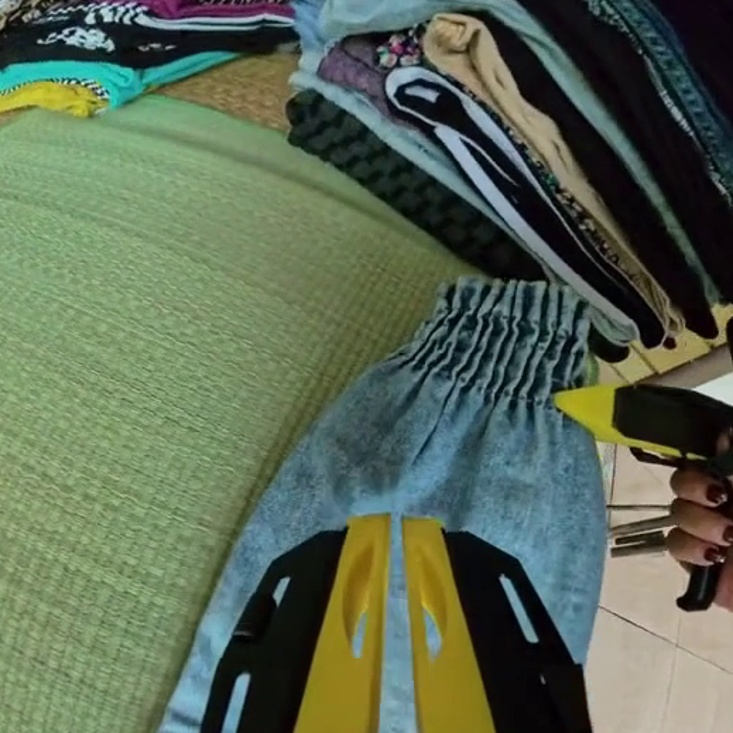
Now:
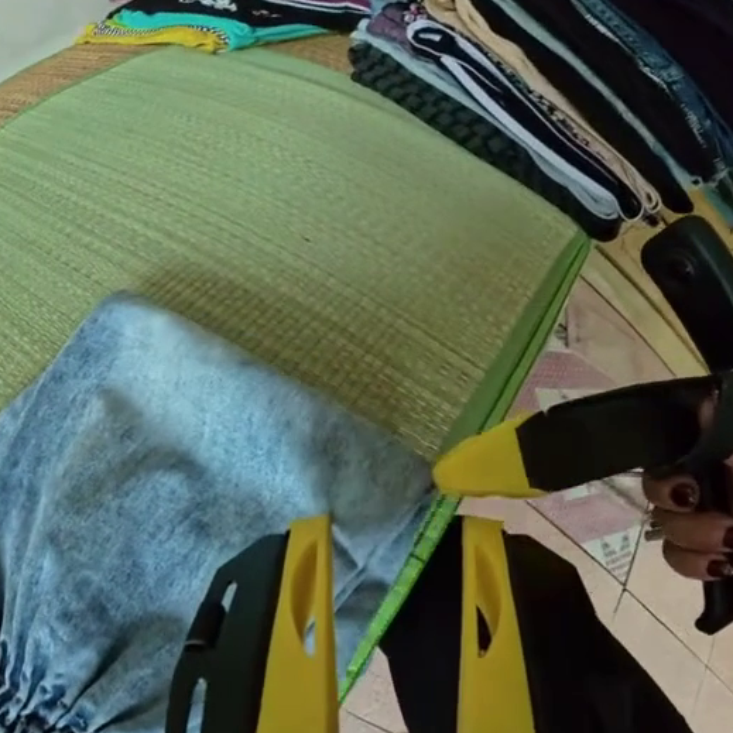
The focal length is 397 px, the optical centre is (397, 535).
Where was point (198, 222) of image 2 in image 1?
[164, 538]
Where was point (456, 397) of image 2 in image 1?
hidden
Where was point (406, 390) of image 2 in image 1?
hidden
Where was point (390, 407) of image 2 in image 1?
hidden
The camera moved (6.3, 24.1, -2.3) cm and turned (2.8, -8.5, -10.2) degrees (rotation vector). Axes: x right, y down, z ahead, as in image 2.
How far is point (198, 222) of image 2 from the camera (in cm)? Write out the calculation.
Match in image 1: (164, 538)
Lens distortion: too large to triangulate
Depth ≈ 23.4 cm
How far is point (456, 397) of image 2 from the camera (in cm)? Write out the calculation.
Match in image 1: hidden, so can't triangulate
Depth ≈ 27.9 cm
